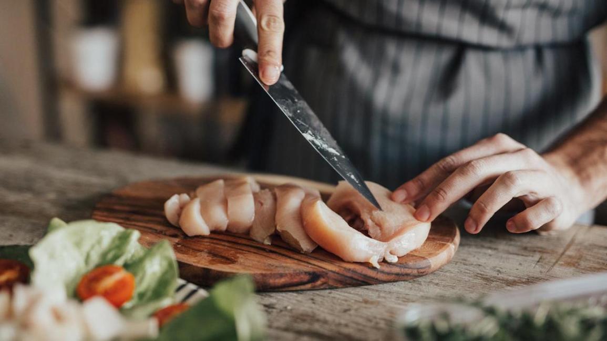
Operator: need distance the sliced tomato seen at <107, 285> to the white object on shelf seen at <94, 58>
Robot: Around 109.0 centimeters.
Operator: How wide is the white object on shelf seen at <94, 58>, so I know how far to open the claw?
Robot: Around 8.1 centimeters.
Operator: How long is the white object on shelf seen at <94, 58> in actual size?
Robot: Around 11.4 centimeters.
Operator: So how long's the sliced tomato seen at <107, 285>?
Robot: Around 3.7 centimeters.
